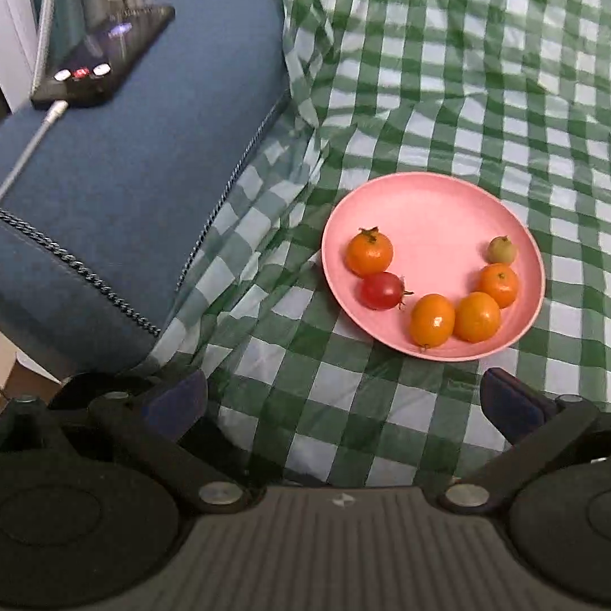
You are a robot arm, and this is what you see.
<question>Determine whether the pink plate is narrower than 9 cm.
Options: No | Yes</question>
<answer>No</answer>
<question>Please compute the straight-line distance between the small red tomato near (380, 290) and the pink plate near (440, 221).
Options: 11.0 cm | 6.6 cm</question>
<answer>11.0 cm</answer>
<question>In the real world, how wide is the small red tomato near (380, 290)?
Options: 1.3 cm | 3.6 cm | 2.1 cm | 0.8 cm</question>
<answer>3.6 cm</answer>
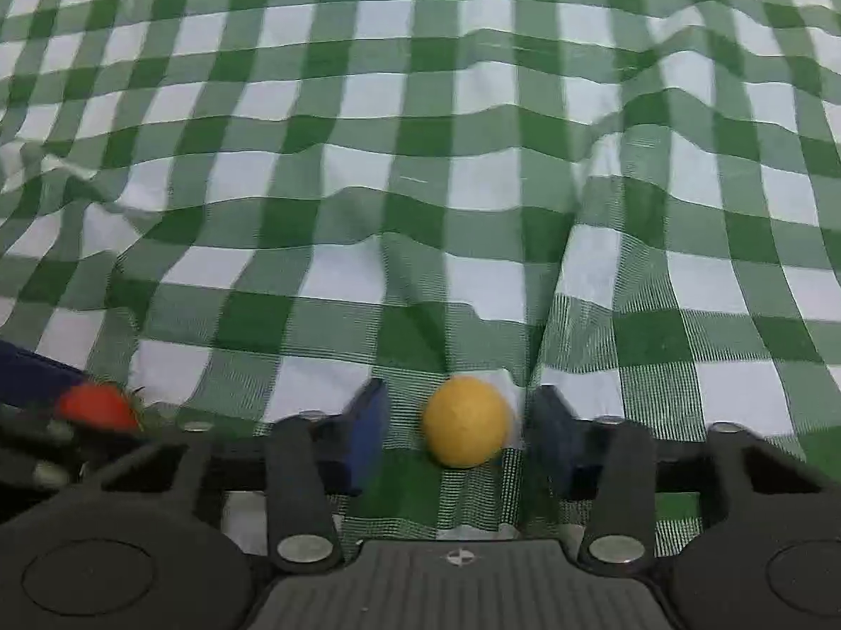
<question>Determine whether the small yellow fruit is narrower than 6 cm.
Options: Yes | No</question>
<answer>Yes</answer>
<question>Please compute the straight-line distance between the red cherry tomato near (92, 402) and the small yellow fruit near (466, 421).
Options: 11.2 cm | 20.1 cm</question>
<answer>11.2 cm</answer>
